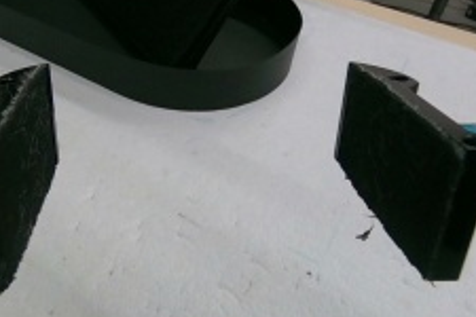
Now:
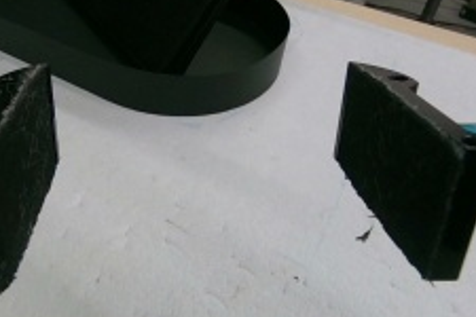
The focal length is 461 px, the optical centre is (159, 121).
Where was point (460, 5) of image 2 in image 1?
[466, 5]
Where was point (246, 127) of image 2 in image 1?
[257, 123]
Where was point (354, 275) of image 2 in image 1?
[366, 272]
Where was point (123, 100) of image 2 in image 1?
[135, 94]
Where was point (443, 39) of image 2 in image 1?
[454, 37]
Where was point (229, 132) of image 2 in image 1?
[240, 127]
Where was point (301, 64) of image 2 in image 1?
[312, 61]
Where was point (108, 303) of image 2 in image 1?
[122, 295]
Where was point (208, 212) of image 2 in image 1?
[220, 206]
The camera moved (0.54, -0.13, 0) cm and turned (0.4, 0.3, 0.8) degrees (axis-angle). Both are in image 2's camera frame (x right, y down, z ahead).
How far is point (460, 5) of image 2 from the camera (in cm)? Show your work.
In image 1: (466, 5)
Lens distortion: small
With the camera's turn undone = (466, 5) rotated by (-0.4, -0.3, -0.8) degrees = (460, 5)
Disparity in x = 460 − 460 = 0 px, too small to triangulate
Depth by eye ≈ 184.8 cm
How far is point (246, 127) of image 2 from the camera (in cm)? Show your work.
In image 1: (257, 123)
Lens distortion: small
With the camera's turn undone = (257, 123) rotated by (-0.4, -0.3, -0.8) degrees = (255, 125)
Disparity in x = 255 − 246 = 9 px, too small to triangulate
Depth by eye ≈ 26.7 cm
